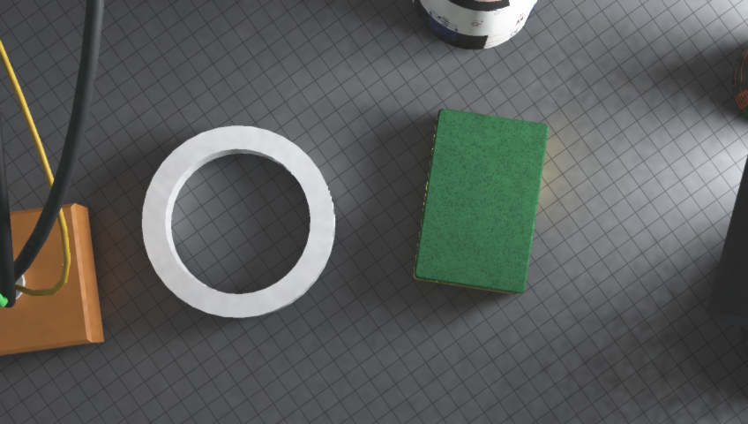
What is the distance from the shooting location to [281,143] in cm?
92.1

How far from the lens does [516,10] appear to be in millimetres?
844

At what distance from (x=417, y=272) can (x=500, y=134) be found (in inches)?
3.29

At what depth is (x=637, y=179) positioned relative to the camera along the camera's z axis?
0.942 metres

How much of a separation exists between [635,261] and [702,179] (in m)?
0.057

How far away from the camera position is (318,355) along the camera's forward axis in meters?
0.938

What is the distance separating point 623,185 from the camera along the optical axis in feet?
3.091

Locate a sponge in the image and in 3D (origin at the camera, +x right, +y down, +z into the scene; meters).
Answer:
[481, 201], at (0.056, -0.005, 0.911)

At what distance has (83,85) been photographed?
29.96 inches

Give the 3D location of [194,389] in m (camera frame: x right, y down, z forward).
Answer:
(-0.096, 0.095, 0.937)

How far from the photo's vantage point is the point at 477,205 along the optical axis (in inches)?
35.85

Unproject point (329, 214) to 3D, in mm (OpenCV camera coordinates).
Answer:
(-23, 1, 918)

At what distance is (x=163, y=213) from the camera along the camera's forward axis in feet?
3.015

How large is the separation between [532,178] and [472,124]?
0.137 feet

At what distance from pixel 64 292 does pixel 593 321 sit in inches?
10.96
